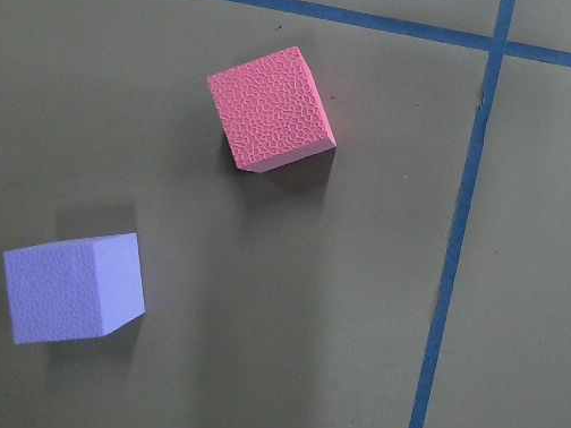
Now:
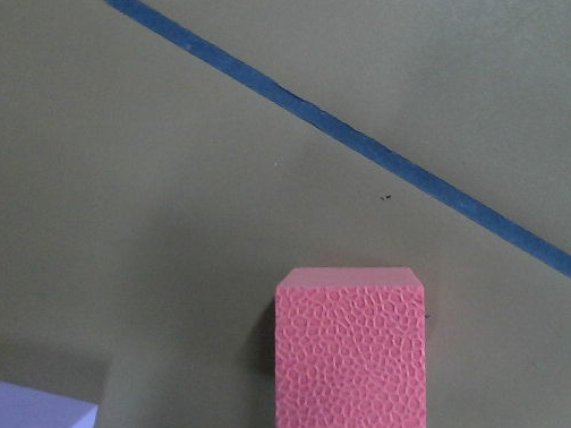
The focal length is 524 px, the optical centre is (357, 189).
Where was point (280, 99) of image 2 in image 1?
out of view
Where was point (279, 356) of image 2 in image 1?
[222, 118]
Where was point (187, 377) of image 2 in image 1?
[188, 193]
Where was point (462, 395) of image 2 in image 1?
[374, 142]
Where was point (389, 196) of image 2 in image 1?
[280, 26]
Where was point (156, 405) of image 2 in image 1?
[175, 219]
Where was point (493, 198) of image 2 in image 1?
[350, 2]
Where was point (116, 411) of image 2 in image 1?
[150, 233]
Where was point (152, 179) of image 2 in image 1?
[121, 71]
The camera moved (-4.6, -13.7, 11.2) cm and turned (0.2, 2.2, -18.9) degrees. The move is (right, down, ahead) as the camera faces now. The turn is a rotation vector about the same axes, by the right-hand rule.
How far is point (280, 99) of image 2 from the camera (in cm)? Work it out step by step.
In image 1: out of view, so can't triangulate
Depth ~ 27.3 cm
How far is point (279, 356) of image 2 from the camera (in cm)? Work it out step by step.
In image 1: (222, 118)
Lens distortion: small
Corrected for the turn = (222, 118) rotated by (-0.2, -2.2, 18.9) degrees = (231, 76)
Shift in y = 76 - 356 = -280 px
Pixels from centre = 76 - 189 = -113 px
Depth = (focal length * move down - pixels from centre * move ahead) / shift = (524 * (-13.7) - (-113) * 11.2) / (-280) = (-7178.8 - (-1265.6)) / (-280) = -5913.2 / (-280) = 21.1 cm
